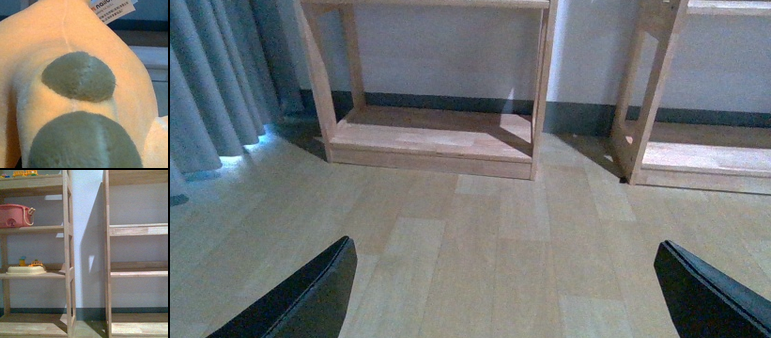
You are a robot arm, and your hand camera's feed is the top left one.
Compute the norm of the vector from the surface at (92,91) to the surface at (159,161). In inches, please. Say it as you would aloud.
Answer:
three inches
Relative to the camera, is the surface at (28,95) nearer than the surface at (159,161)?
Answer:
yep
Okay, the surface at (106,103) versus the surface at (9,157): which one's closer to the camera?
Answer:
the surface at (106,103)
Figure out whether the surface at (92,91) or the surface at (41,53) is nearer the camera.
Answer:
the surface at (92,91)
Next, the distance between the surface at (106,103) and the surface at (41,53). In inches, please. Say it as you would aloud.
Answer:
two inches
